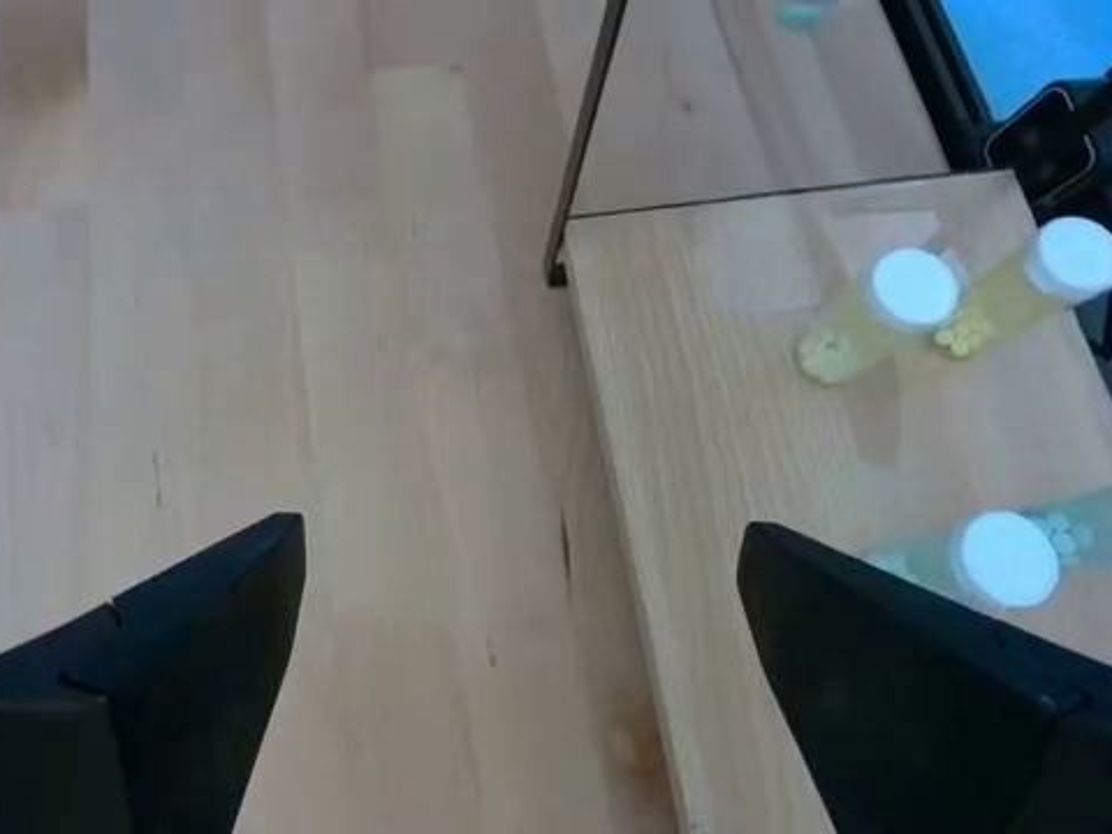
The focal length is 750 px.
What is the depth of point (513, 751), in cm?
28.7
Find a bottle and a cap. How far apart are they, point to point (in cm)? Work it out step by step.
Bottle: at (879, 323), depth ≈ 23.5 cm
Cap: at (1076, 262), depth ≈ 23.3 cm
Difference across the image ≈ 6.4 cm
Depth difference = 23.5 - 23.3 = 0.2 cm
Straight-line distance = √(difference across the image² + depth difference²) = √(6.4² + 0.2²) = 6.4 cm
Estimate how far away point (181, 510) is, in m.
0.312
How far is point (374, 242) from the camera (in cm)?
35.3
